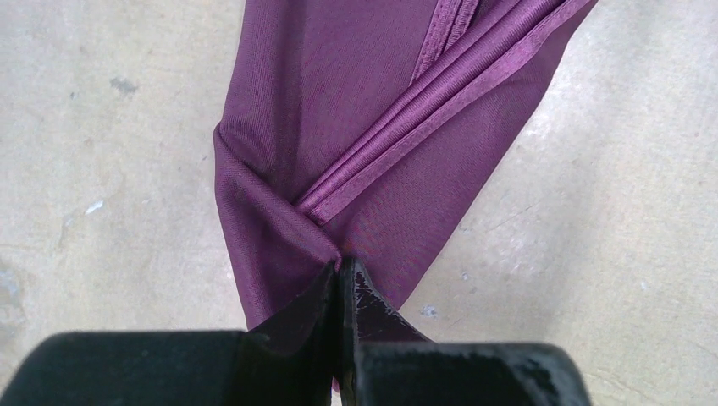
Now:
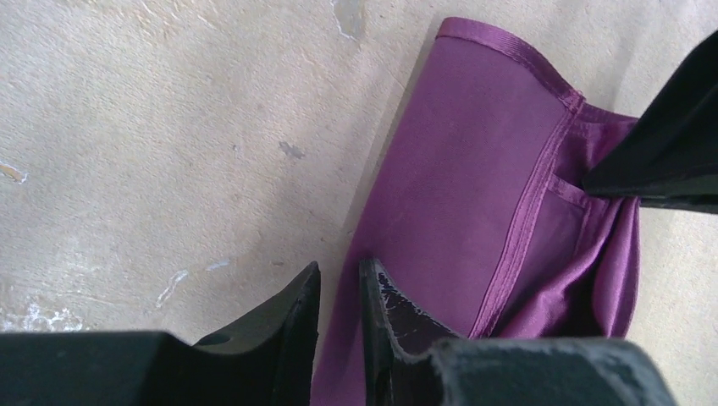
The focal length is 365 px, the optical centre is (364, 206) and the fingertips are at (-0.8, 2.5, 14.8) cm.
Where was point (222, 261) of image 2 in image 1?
[96, 204]
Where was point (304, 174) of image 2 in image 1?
[143, 107]
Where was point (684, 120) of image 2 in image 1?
out of view
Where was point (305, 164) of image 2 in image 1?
[141, 97]
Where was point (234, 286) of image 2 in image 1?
[113, 225]
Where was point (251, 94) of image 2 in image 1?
[70, 38]
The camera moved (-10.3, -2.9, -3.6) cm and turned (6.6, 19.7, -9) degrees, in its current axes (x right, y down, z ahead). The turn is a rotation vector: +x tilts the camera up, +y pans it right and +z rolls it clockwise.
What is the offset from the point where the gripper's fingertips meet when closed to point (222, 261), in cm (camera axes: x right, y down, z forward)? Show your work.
In image 1: (96, 204)
Lens distortion: small
With the camera's turn undone = (96, 204) rotated by (-6.6, -19.7, 9) degrees = (-173, 182)
Shift in x = -173 - 222 = -395 px
Pixels from centre = -173 - 364 = -537 px
Depth = (focal length * move right - pixels from centre * move ahead) / shift = (365 * (-10.3) - (-537) * (-3.6)) / (-395) = (-3759.5 - 1933.2) / (-395) = -5692.7 / (-395) = 14.4 cm
Right of the camera = (x - centre x) * depth / focal length = (222 - 364) * 14.4 / 365 = -5.6 cm
Down from the camera = (y - centre y) * depth / focal length = (261 - 206) * 14.4 / 365 = 2.2 cm
Offset = (right, down, depth) - fingertips = (-5.6, 2.2, 14.4) - (-0.8, 2.5, 14.8) = (-4.8, -0.3, -0.4) cm
Between the fingers? maybe
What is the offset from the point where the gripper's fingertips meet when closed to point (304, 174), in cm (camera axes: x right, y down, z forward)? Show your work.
In image 1: (143, 107)
Lens distortion: small
With the camera's turn undone = (143, 107) rotated by (-6.6, -19.7, 9) degrees = (-46, 72)
Shift in x = -46 - 304 = -350 px
Pixels from centre = -46 - 364 = -410 px
Depth = (focal length * move right - pixels from centre * move ahead) / shift = (365 * (-10.3) - (-410) * (-3.6)) / (-350) = (-3759.5 - 1476) / (-350) = -5235.5 / (-350) = 15.0 cm
Right of the camera = (x - centre x) * depth / focal length = (304 - 364) * 15.0 / 365 = -2.5 cm
Down from the camera = (y - centre y) * depth / focal length = (174 - 206) * 15.0 / 365 = -1.3 cm
Offset = (right, down, depth) - fingertips = (-2.5, -1.3, 15.0) - (-0.8, 2.5, 14.8) = (-1.7, -3.8, 0.2) cm
Between the fingers? no
